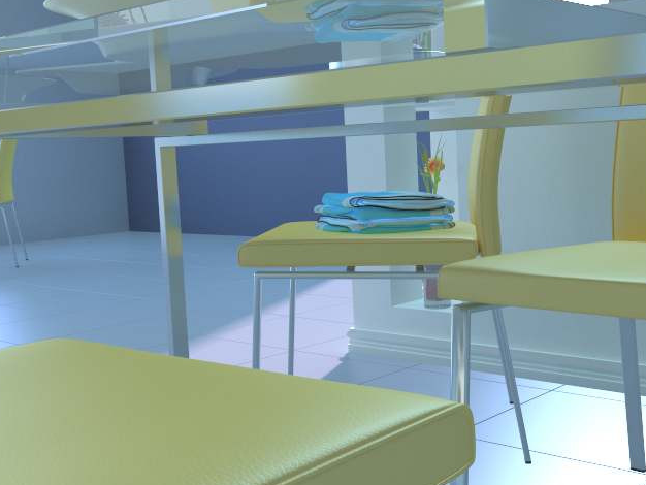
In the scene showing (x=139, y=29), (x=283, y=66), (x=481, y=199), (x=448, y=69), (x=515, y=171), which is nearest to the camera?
(x=448, y=69)

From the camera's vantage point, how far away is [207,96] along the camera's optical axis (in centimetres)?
46

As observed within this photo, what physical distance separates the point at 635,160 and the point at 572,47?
103 centimetres

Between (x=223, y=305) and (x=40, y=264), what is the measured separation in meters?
2.00

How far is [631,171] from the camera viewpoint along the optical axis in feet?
4.22

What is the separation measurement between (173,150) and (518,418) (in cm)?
72

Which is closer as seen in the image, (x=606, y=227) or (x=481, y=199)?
(x=481, y=199)

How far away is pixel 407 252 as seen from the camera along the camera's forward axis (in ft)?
4.78

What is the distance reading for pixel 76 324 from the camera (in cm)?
301

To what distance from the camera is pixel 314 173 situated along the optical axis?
549 cm

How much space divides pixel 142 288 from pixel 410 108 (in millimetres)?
1829

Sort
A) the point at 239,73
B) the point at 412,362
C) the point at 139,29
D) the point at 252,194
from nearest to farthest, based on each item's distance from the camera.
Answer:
the point at 139,29 → the point at 239,73 → the point at 412,362 → the point at 252,194

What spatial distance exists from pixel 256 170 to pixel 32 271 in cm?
173

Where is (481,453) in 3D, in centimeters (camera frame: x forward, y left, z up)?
(153, -27, -36)

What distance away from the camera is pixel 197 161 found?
6.24 metres

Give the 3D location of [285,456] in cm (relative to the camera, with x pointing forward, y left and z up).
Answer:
(42, 2, -10)

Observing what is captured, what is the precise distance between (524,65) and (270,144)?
5.43 meters

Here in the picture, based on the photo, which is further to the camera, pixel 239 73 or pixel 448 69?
pixel 239 73

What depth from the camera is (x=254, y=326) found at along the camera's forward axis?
4.90 ft

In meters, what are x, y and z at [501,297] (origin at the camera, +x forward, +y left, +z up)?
(1.00, -0.20, -0.06)

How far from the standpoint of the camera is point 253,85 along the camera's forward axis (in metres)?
0.44

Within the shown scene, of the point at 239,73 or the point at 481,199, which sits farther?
the point at 481,199

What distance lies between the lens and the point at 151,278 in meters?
4.09
